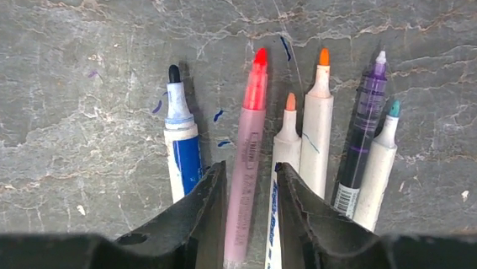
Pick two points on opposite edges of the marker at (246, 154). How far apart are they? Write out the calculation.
True size ≈ 11.0 cm
Endpoints: (232, 268), (261, 49)
Apparent size = √((261 - 232)² + (268 - 49)²) = 221 px
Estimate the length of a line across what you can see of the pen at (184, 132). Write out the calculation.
True size ≈ 1.5 cm
Endpoints: (164, 135), (197, 131)
Apparent size = √((197 - 164)² + (135 - 131)²) = 33 px
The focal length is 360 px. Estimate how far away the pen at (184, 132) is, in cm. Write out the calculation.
Distance = focal length × true size / apparent size = 360 × 1.5 / 33 = 16.4 cm
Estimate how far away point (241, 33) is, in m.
0.158
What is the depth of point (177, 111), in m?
0.159
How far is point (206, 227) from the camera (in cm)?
8.6
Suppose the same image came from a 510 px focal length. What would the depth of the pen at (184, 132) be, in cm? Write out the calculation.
Distance = focal length × true size / apparent size = 510 × 1.5 / 33 = 23.2 cm
